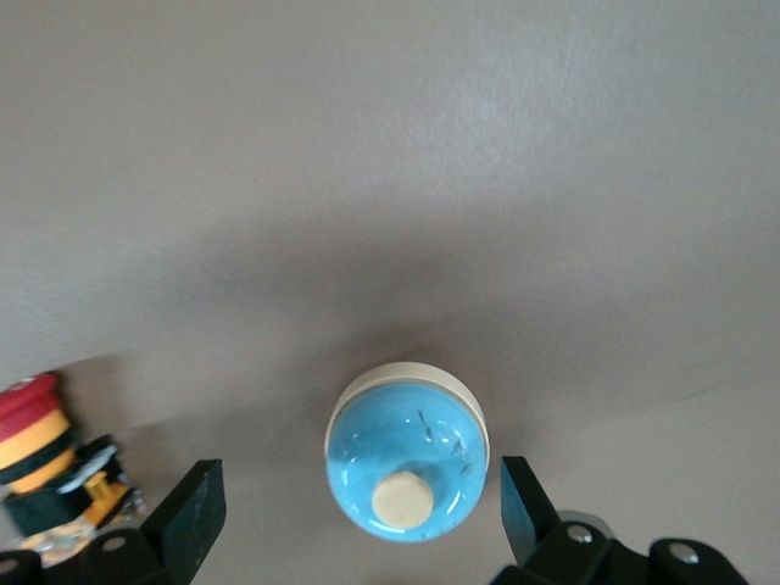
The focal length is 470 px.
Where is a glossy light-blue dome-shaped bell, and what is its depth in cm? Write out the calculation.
Position in the image: (407, 447)
Opposite edges: (407, 362), (407, 541)
Size in the image = 541 - 362 = 179 px
True size ≈ 6.3 cm
Distance = focal length * true size / size in the image = 470 * 6.3 / 179 = 16.5 cm
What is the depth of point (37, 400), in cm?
17.8
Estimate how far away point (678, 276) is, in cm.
17.2
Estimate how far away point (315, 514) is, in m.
0.204
